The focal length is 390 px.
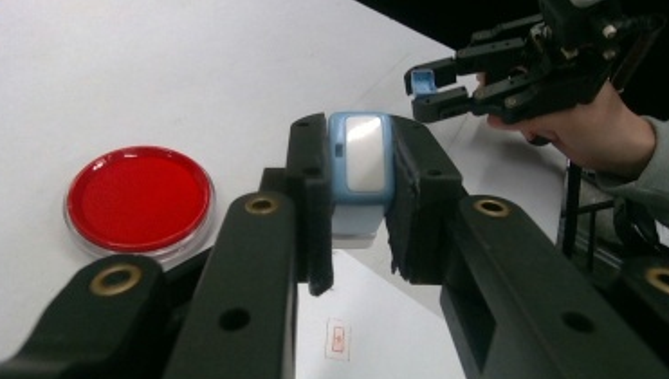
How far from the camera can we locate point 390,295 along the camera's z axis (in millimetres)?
238

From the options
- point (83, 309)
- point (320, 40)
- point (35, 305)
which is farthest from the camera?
point (320, 40)

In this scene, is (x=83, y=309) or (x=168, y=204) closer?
(x=83, y=309)

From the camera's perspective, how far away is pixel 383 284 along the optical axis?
24.2 centimetres

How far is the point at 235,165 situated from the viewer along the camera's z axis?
0.27 metres

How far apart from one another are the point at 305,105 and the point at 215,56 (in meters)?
0.10

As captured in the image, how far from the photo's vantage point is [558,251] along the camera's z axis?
6.7 cm

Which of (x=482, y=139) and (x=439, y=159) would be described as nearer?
(x=439, y=159)

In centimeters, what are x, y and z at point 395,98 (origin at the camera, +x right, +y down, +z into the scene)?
(6.0, -8.9, 38.3)

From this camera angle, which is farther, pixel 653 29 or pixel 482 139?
pixel 482 139

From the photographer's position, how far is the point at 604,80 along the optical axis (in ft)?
0.89

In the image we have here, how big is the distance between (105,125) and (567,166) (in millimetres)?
410

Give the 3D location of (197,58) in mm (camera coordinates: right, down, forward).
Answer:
(-124, -118, 348)

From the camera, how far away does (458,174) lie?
0.09 metres

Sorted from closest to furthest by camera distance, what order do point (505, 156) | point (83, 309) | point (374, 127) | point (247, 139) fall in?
point (83, 309), point (374, 127), point (247, 139), point (505, 156)

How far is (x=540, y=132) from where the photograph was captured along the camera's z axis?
0.32 meters

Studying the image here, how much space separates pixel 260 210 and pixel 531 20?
0.30m

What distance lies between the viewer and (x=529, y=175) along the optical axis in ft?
1.18

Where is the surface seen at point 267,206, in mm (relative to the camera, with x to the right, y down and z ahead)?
(-14, 4, 81)

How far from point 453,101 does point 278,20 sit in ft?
0.80

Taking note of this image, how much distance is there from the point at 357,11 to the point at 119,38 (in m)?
0.28

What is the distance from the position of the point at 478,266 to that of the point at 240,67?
33.1 centimetres

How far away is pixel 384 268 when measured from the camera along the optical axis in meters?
0.25
